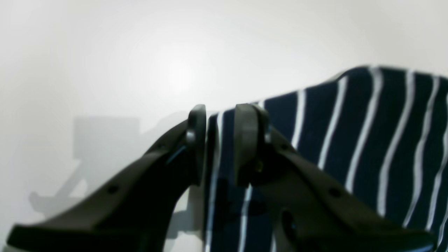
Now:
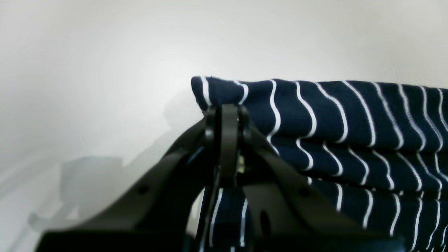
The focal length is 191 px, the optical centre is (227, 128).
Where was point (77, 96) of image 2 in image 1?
[45, 191]
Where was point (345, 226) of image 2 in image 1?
on the gripper
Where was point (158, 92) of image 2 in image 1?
hidden
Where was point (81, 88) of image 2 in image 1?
[47, 182]
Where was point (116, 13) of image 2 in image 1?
[78, 84]
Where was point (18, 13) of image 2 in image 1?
out of view
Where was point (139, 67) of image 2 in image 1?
[113, 155]
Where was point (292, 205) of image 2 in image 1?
on the gripper
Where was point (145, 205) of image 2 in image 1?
on the gripper
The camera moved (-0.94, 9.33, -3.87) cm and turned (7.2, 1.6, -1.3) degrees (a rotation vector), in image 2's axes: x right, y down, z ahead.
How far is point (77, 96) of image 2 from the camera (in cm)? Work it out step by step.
Same point in image 1: (45, 191)
Lens distortion: small
With the camera's turn undone = (45, 191) rotated by (-7.2, -1.6, 1.3) degrees = (23, 217)
Shift in y = 217 - 96 = 121 px
Pixels from centre = 217 - 128 = 89 px
Depth = (focal length × move down - pixels from centre × move ahead) / shift = (191 × 9.33 - 89 × (-3.87)) / 121 = (1782.03 - (-344.43)) / 121 = 2126.46 / 121 = 17.6 cm
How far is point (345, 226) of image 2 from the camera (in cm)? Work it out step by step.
Same point in image 1: it moves with the camera, so can't triangulate
Estimated depth ≈ 5.0 cm
